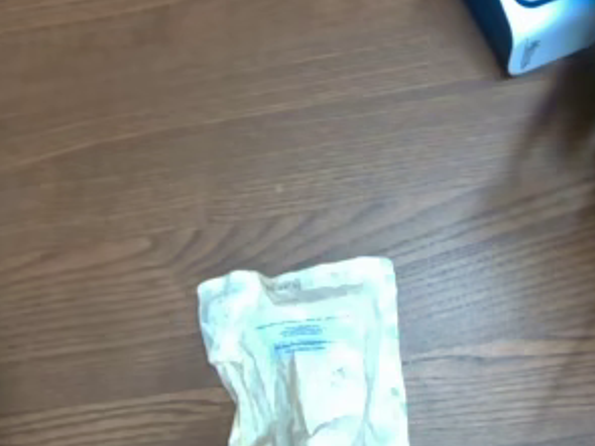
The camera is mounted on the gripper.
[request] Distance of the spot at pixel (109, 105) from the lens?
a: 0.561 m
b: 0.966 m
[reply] a: 0.561 m
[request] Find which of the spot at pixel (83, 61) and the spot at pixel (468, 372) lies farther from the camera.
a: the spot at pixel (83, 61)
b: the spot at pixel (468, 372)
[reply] a: the spot at pixel (83, 61)
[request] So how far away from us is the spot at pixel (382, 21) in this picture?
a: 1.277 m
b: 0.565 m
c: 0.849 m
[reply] b: 0.565 m
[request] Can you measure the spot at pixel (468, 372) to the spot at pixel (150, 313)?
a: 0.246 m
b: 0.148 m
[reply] a: 0.246 m
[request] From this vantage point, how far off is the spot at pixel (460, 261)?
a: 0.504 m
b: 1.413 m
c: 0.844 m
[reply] a: 0.504 m
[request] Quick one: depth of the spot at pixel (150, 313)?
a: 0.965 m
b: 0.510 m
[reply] b: 0.510 m
